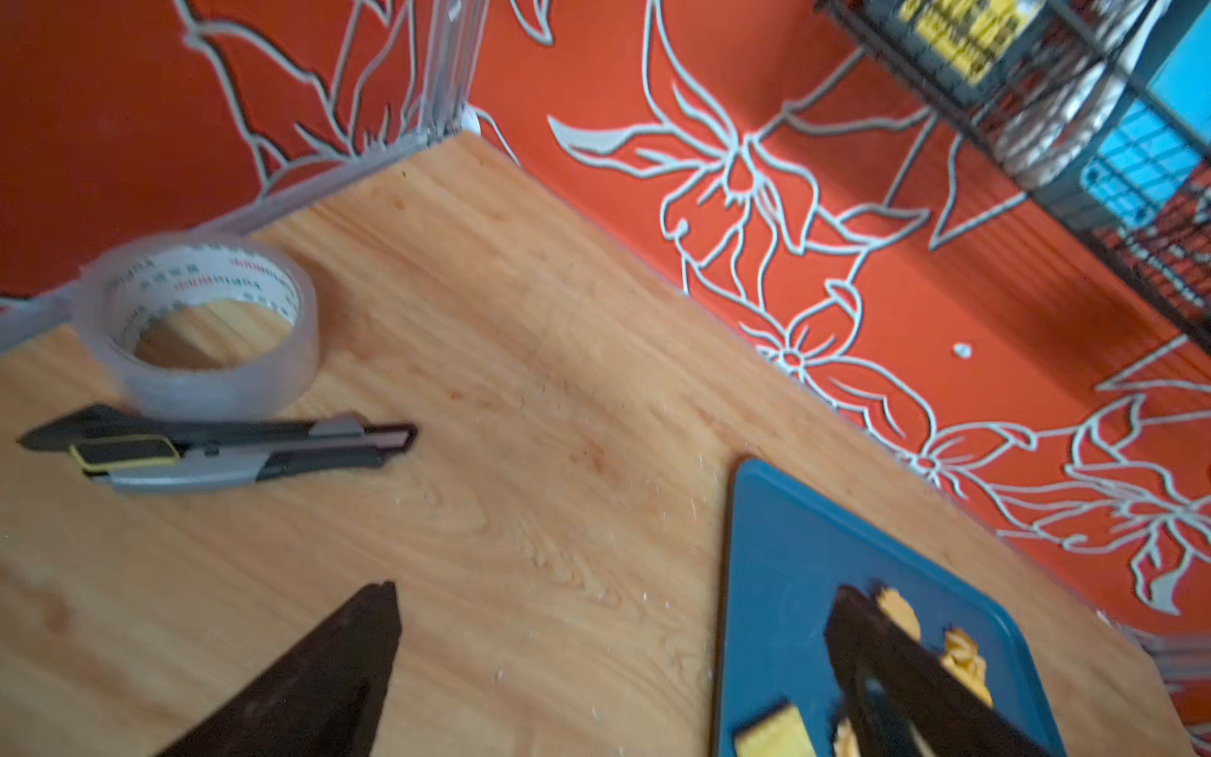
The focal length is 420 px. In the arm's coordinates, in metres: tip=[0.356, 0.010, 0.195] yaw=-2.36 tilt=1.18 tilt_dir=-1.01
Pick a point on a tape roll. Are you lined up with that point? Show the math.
Tape roll: pixel (161, 274)
Going straight down, the gripper lands at: (451, 669)
Gap right in the picture ≈ -0.194 m
Gap up in the picture ≈ 0.160 m
Picture right, in the arm's axes = (cos(yaw), sin(yaw)) = (cos(-2.36), sin(-2.36)) = (-0.710, -0.704)
Picture up, in the arm's axes = (-sin(yaw), cos(yaw)) = (0.704, -0.710)
Move = gap right * picture right + gap up * picture up = -0.194 * (-0.710, -0.704) + 0.160 * (0.704, -0.710) = (0.250, 0.023) m
Target = tip + move = (0.356, 0.010) + (0.250, 0.023) = (0.606, 0.033) m
Distance to move = sqrt(0.250^2 + 0.023^2) = 0.251 m
Lined up (within 0.02 m)? 0.251 >= 0.02, so no
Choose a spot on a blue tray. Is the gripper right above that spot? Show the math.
Blue tray: pixel (801, 550)
Going straight down, the gripper lands at: (451, 669)
Gap right in the picture ≈ 0.279 m
Gap up in the picture ≈ 0.089 m
Picture right, in the arm's axes = (cos(yaw), sin(yaw)) = (cos(-2.36), sin(-2.36)) = (-0.710, -0.704)
Picture up, in the arm's axes = (-sin(yaw), cos(yaw)) = (0.704, -0.710)
Move = gap right * picture right + gap up * picture up = 0.279 * (-0.710, -0.704) + 0.089 * (0.704, -0.710) = (-0.135, -0.260) m
Target = tip + move = (0.356, 0.010) + (-0.135, -0.260) = (0.221, -0.250) m
Distance to move = sqrt((-0.135)^2 + (-0.260)^2) = 0.293 m
Lined up (within 0.02 m)? 0.293 >= 0.02, so no
